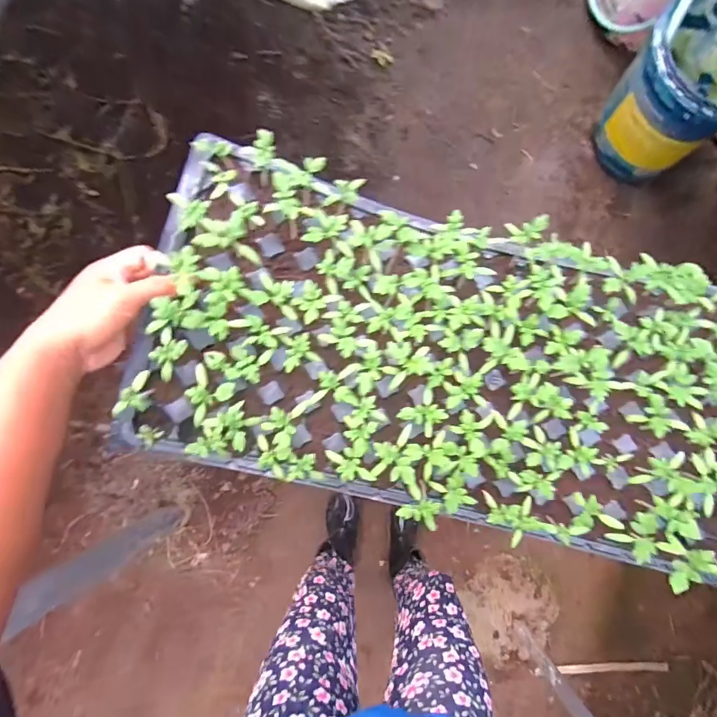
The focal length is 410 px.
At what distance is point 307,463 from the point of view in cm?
36.4

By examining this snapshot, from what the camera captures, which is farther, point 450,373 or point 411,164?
point 411,164

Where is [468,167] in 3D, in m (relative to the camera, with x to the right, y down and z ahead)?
(0.321, -0.532, 1.205)

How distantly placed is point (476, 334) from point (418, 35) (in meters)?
1.248

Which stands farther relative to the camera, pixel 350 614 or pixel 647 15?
pixel 647 15

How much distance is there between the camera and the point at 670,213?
47.38 inches

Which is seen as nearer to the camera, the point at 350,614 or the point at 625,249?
the point at 350,614

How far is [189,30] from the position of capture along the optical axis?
1.239 metres

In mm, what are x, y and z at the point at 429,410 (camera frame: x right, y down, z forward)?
(68, 50, 373)

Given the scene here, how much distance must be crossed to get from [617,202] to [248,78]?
42.82 inches

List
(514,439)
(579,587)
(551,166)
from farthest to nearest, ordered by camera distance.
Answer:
(551,166) → (579,587) → (514,439)

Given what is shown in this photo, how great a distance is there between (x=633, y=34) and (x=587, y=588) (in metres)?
1.560

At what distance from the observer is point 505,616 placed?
107.4cm

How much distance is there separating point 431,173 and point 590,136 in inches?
18.30

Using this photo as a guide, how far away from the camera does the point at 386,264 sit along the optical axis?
0.442 m

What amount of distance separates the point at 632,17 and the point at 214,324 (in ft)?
4.863

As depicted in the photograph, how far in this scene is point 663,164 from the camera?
1092mm

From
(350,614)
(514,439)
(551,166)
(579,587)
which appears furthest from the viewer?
(551,166)

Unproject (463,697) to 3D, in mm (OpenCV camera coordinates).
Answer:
(140, 452, 495)

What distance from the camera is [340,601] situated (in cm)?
66.6

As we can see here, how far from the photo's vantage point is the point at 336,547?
0.983 meters

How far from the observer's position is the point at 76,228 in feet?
4.058

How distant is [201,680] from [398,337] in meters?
1.193
